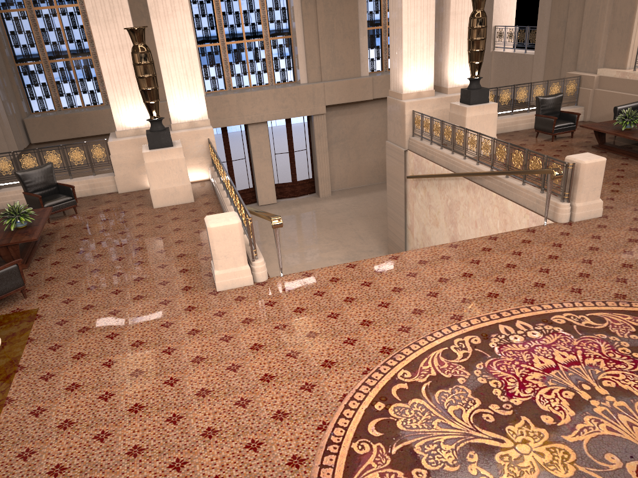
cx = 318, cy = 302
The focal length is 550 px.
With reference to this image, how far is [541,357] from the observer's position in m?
4.84

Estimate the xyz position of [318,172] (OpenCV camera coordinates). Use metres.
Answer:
(-0.01, -4.34, 18.42)

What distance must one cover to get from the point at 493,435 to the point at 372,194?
1541 cm

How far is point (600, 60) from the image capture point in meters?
12.3

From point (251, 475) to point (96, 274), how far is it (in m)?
4.42

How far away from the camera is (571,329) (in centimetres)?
519

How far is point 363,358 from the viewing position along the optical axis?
5.03 meters

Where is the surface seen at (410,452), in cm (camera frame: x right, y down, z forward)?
(66, 109, 396)

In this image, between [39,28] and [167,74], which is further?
[39,28]

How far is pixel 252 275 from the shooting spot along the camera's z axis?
6510 millimetres

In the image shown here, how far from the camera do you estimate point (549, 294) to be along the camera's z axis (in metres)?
5.78

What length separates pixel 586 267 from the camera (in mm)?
6255

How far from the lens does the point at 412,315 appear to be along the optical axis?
222 inches

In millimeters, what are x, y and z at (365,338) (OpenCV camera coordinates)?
(451, 353, 5328)

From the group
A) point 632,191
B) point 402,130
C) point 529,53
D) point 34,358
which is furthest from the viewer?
point 529,53

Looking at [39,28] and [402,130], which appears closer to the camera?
[402,130]

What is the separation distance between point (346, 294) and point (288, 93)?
12.6m

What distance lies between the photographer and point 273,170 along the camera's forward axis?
18491mm

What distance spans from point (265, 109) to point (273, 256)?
526cm

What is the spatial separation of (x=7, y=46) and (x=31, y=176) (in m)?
8.58

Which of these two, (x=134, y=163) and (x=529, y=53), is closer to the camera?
(x=134, y=163)

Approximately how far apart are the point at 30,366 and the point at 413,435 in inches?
148

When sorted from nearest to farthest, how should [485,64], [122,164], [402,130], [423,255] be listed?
[423,255], [122,164], [402,130], [485,64]
